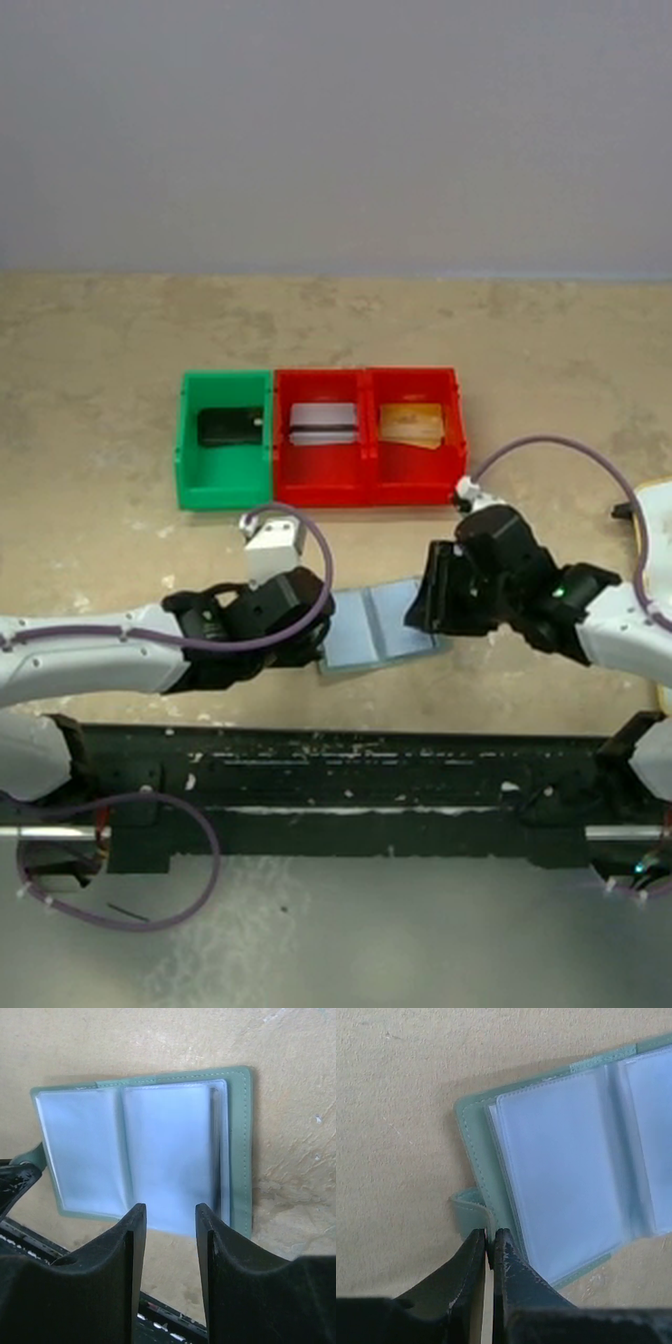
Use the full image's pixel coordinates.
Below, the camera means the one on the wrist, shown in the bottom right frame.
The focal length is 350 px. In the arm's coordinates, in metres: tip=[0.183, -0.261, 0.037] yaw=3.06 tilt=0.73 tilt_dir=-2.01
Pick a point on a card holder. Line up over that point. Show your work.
Card holder: pixel (606, 1157)
Where the gripper would land: (482, 1227)
Offset right in the picture ~ 0.063 m
Offset up in the picture ~ 0.030 m
Picture right, in the arm's axes = (cos(yaw), sin(yaw)) = (cos(3.06), sin(3.06)) = (-0.997, 0.082)
Picture up, in the arm's axes = (-sin(yaw), cos(yaw)) = (-0.082, -0.997)
Move = offset right * picture right + offset up * picture up = 0.063 * (-0.997, 0.082) + 0.030 * (-0.082, -0.997) = (-0.065, -0.025) m
New position = tip + move = (0.183, -0.261) + (-0.065, -0.025) = (0.118, -0.286) m
Distance to move = sqrt((-0.065)**2 + (-0.025)**2) = 0.070 m
Already lined up (within 0.02 m)? 0.070 >= 0.02, so no
